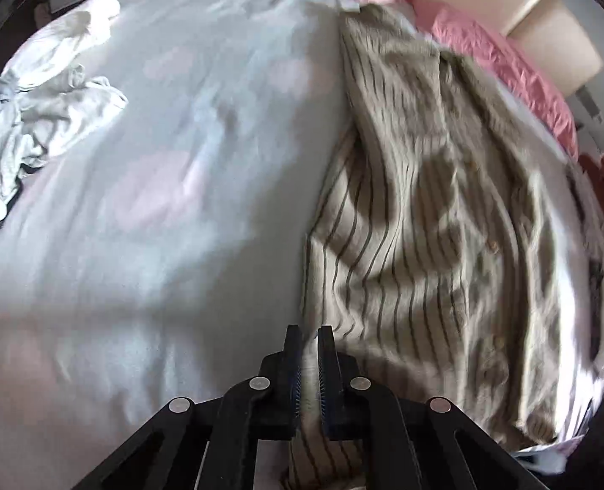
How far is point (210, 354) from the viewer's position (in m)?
0.150

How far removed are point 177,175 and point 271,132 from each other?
3.31 inches

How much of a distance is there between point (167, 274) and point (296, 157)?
0.131 meters

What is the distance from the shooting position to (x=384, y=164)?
18.2 cm

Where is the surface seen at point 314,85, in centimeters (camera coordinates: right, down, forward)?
(1.1, -16.5, 23.5)

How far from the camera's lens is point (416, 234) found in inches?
7.29

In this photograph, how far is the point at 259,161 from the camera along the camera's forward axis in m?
0.198

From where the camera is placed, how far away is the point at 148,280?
0.511 feet

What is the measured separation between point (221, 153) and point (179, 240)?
77 mm

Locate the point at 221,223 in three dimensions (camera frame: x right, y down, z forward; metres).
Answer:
(-0.056, -0.016, 0.179)

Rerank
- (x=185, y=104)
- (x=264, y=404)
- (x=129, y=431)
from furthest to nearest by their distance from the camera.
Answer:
1. (x=185, y=104)
2. (x=129, y=431)
3. (x=264, y=404)

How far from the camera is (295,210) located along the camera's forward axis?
18.9cm

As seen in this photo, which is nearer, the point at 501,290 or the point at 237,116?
the point at 501,290

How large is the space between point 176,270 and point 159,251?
0.063 ft

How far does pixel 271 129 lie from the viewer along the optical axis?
0.208 m

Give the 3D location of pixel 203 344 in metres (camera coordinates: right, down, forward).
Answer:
(-0.063, 0.062, 0.151)

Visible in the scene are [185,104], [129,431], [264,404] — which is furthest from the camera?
[185,104]

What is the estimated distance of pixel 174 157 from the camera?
18.6cm

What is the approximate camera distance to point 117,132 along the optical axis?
180 millimetres

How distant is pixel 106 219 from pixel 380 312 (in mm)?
209

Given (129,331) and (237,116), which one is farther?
(237,116)

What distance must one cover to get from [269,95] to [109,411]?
294mm

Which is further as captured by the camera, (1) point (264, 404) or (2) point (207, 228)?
(2) point (207, 228)
